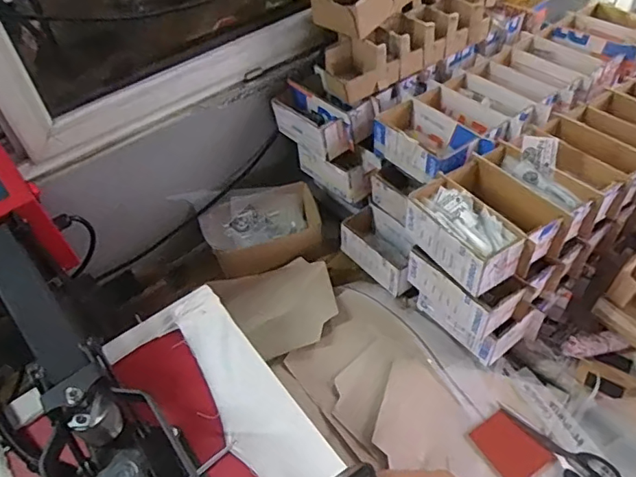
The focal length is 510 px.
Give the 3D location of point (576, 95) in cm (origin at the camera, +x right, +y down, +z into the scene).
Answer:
(45.0, -24.9, 91.0)

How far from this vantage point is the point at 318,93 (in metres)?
1.021

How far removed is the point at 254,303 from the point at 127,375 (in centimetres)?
29.3

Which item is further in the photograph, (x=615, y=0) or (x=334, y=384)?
(x=615, y=0)

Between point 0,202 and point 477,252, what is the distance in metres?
0.617

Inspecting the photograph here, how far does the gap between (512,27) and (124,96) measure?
77.6 cm

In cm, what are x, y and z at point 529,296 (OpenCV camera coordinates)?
(29.4, 8.1, 71.9)

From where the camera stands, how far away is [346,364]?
80.9 cm

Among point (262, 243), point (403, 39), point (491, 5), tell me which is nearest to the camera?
point (403, 39)

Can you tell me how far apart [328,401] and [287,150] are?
52.4 centimetres

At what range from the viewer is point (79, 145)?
0.814 metres

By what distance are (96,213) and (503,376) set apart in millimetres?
725

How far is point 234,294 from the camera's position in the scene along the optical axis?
0.945 m

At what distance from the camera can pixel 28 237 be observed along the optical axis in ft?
2.141

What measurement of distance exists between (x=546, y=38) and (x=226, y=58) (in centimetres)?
62.4

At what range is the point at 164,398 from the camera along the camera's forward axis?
2.106ft

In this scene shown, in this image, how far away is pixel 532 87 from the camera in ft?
3.184

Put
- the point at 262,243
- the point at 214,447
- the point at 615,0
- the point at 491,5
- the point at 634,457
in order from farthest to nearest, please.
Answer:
the point at 615,0 > the point at 491,5 > the point at 262,243 > the point at 634,457 > the point at 214,447

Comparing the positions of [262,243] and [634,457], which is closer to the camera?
[634,457]

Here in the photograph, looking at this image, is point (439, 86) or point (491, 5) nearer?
point (439, 86)

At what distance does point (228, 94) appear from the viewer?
945mm

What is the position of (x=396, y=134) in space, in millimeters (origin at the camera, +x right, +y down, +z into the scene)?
(128, -170, 845)

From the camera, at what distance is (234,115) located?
97.0cm
